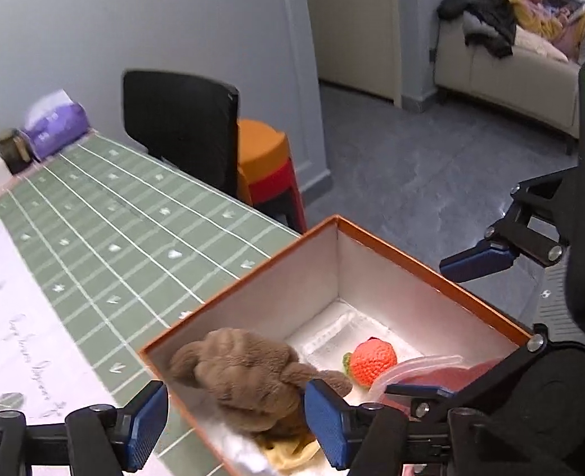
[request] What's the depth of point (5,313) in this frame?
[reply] 19.3 in.
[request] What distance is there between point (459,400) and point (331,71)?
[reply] 113.0 in.
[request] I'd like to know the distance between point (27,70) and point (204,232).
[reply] 27.1 in.
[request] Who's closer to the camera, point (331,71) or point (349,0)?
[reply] Point (349,0).
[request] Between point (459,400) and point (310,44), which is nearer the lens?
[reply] Point (459,400).
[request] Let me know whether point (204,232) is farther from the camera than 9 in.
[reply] Yes.
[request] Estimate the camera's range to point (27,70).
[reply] 31.7 in.
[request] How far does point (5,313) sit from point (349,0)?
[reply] 98.8 in.
